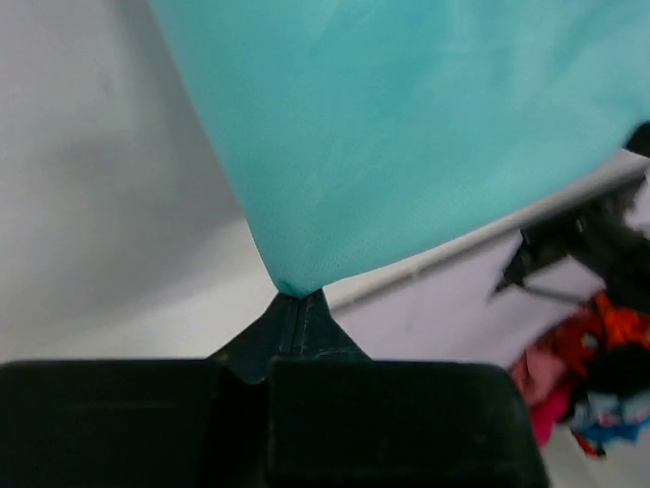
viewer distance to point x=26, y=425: 3.2 cm
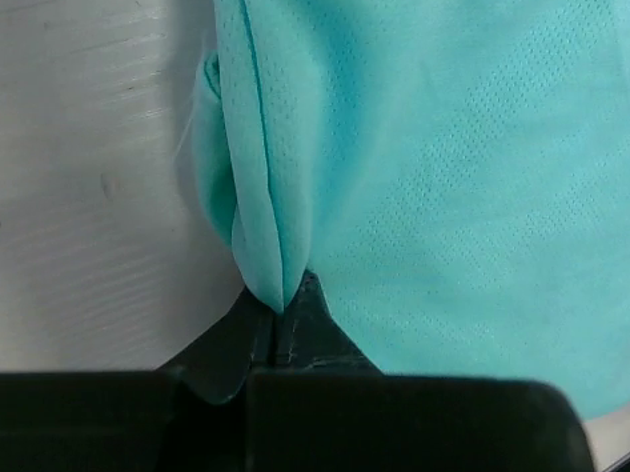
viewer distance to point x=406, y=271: 15.8 cm
